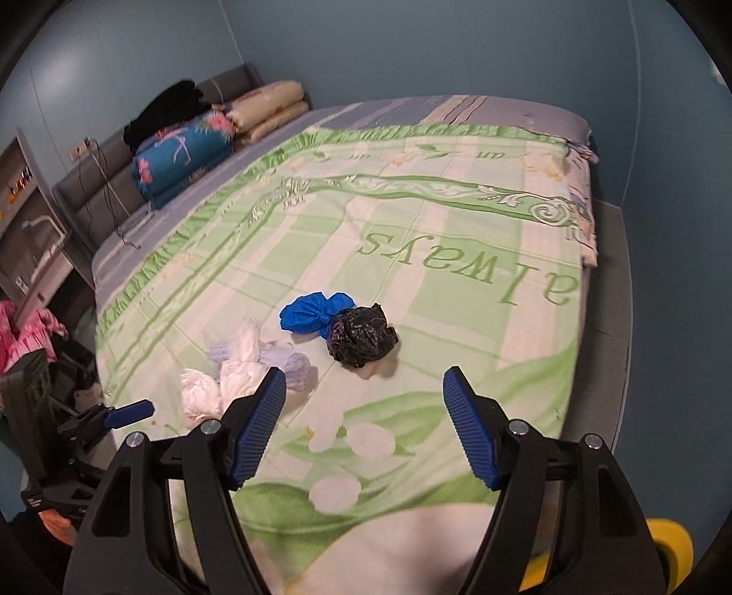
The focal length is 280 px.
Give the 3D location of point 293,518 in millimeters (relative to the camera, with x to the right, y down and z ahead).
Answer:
(-72, 220, 210)

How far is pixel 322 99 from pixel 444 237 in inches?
72.11

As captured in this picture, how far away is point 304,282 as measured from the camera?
440 millimetres

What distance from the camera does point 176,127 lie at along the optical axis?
1078mm

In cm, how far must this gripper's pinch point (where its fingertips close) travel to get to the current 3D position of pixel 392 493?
16.9

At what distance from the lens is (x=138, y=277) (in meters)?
0.702

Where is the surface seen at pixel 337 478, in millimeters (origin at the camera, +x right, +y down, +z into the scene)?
(-27, 177, 234)

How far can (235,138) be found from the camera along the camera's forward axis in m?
1.378

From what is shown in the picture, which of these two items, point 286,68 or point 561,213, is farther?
point 286,68

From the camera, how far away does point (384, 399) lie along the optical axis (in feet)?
0.924

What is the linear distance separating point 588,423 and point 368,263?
724mm

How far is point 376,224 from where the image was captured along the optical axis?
47.8 centimetres

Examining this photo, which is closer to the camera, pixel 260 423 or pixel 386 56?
pixel 260 423

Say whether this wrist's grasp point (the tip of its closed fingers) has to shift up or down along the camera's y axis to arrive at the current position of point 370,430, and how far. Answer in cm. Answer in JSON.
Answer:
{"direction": "down", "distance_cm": 9.8}

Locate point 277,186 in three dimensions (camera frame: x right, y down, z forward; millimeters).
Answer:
(-254, -317, 738)

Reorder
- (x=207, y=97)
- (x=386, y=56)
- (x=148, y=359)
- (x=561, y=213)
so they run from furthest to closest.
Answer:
(x=207, y=97), (x=386, y=56), (x=148, y=359), (x=561, y=213)

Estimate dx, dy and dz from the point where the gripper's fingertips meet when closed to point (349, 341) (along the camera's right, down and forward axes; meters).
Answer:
(-0.018, 0.009, 0.161)

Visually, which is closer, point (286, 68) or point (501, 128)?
point (501, 128)

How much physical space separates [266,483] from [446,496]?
185mm

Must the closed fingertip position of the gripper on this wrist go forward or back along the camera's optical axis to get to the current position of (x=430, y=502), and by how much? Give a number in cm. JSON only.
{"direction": "forward", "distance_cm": 7.0}

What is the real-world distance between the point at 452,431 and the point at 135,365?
580mm

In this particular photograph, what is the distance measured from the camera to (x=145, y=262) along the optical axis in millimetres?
751

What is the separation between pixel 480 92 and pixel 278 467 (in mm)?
1621

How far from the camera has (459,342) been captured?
301mm

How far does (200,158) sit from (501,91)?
5.279 ft

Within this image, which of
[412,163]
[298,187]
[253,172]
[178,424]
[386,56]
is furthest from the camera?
[386,56]

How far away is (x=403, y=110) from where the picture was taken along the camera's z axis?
1078 millimetres
